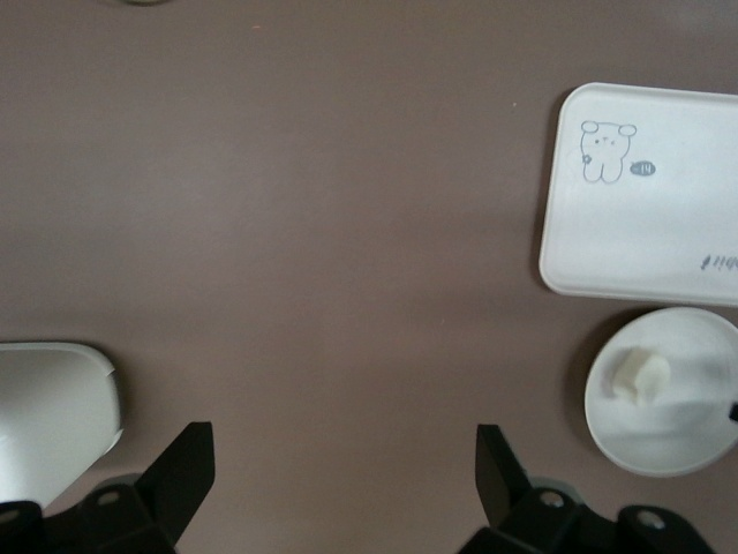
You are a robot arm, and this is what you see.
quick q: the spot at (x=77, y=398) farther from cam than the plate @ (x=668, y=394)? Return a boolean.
False

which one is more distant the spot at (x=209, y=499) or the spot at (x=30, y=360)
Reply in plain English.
Looking at the spot at (x=209, y=499) and the spot at (x=30, y=360), the one further back is the spot at (x=209, y=499).

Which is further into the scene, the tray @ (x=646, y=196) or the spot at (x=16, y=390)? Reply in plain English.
Of the tray @ (x=646, y=196) and the spot at (x=16, y=390), the one sitting further away is the tray @ (x=646, y=196).

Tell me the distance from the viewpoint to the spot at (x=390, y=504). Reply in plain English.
Judging by eye, the spot at (x=390, y=504) is 54.6 centimeters from the camera.

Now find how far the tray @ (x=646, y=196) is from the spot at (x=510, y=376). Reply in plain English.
The 3D distance between the spot at (x=510, y=376) and the tray @ (x=646, y=196) comes to 24.9 centimeters.

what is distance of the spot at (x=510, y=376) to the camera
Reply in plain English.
The scene depth at the spot at (x=510, y=376) is 52.1 centimeters.

